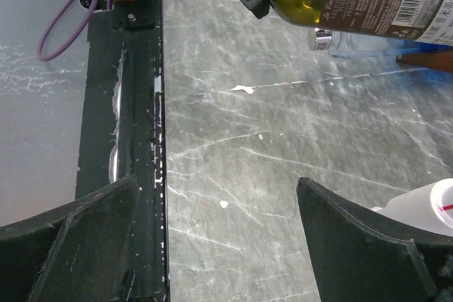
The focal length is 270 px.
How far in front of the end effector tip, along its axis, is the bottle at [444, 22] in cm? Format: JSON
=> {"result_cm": 11.6}
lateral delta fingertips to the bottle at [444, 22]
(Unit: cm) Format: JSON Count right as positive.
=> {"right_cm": 16.4}
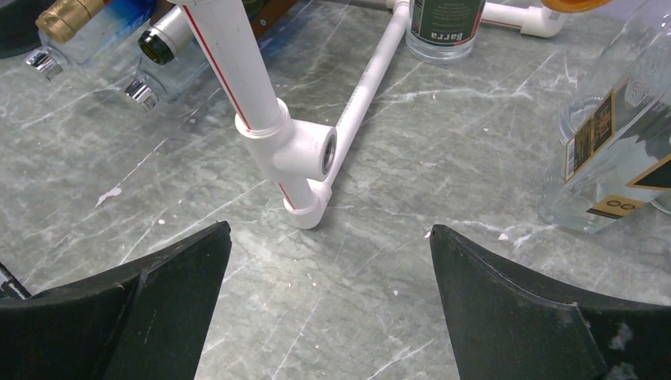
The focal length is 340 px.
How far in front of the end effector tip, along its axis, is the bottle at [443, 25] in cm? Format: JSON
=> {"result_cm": 33.1}
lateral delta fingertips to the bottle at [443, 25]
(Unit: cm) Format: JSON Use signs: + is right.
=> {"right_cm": 12.6}
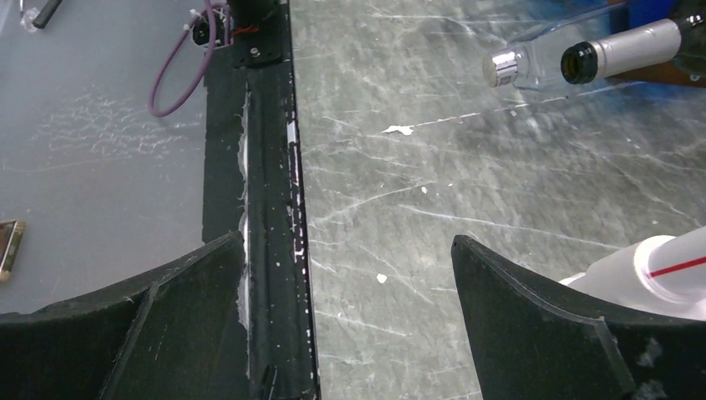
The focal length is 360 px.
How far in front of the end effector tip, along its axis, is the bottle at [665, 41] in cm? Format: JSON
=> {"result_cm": 16.0}
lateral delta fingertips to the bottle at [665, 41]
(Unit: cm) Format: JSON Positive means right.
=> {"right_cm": 21.5}
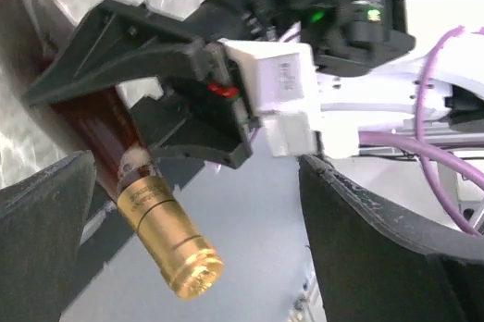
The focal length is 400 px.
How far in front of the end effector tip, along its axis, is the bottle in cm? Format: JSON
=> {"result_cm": 16.5}
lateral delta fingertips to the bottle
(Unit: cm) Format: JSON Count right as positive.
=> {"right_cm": -13.8}
